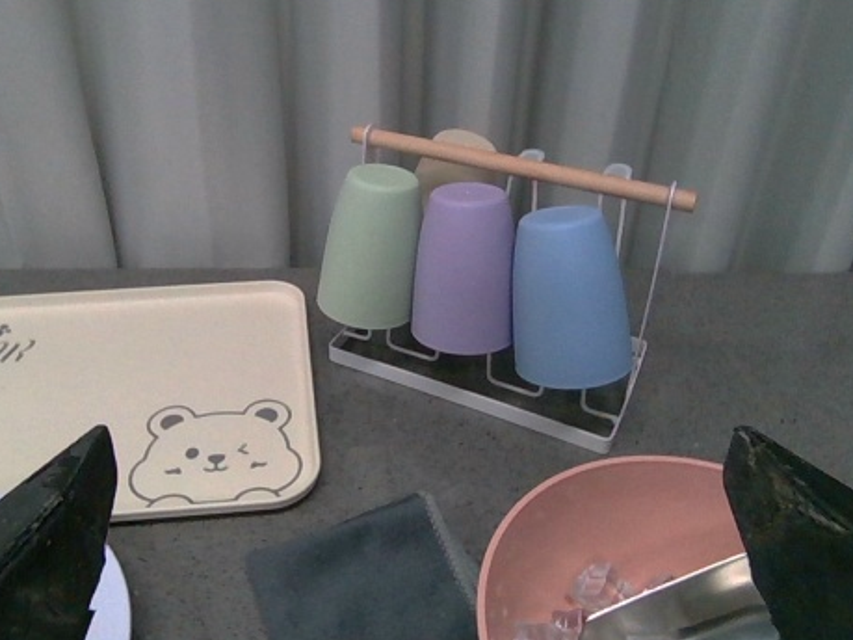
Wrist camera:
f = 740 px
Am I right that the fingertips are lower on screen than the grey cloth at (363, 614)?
no
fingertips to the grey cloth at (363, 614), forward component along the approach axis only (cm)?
17.8 cm
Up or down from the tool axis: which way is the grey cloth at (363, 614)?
down
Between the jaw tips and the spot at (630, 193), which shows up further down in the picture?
the jaw tips
